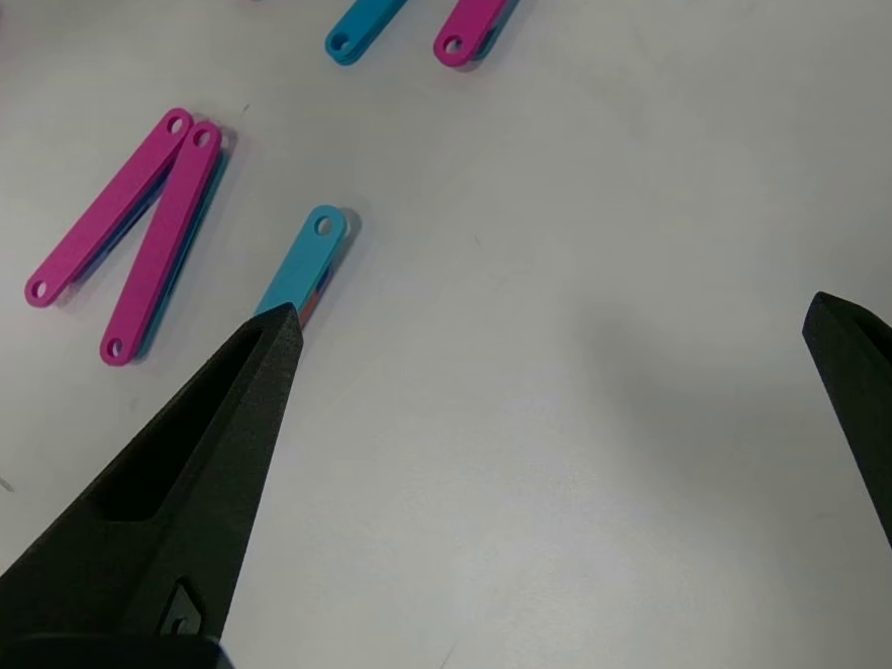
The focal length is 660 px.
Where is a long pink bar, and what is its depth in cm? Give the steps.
Location: (78, 249)
Edges: (32, 304), (189, 114)
Apparent size = √((189 − 32)² + (304 − 114)²) = 246 px
Actual size ≈ 13.1 cm
Distance from the camera = focal length × actual size / apparent size = 660 × 13.1 / 246 = 35.1 cm
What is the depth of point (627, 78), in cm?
28.3
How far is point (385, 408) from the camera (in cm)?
28.5
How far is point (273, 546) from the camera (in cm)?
28.7
